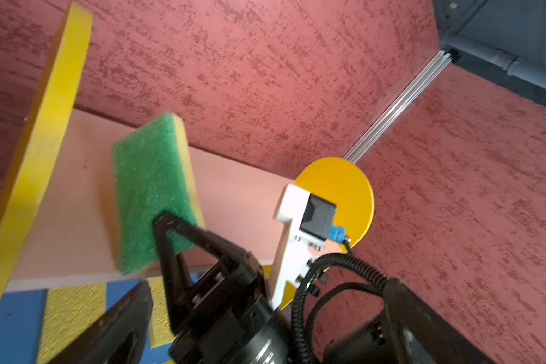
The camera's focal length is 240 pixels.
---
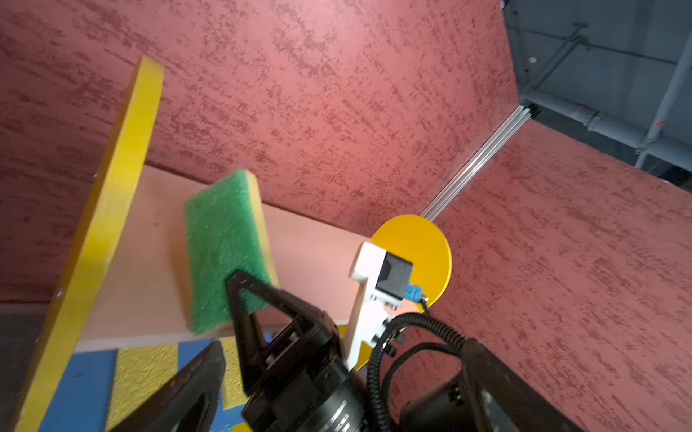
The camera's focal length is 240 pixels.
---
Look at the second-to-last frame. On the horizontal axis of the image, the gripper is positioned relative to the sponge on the right.
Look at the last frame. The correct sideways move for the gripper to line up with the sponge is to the left.
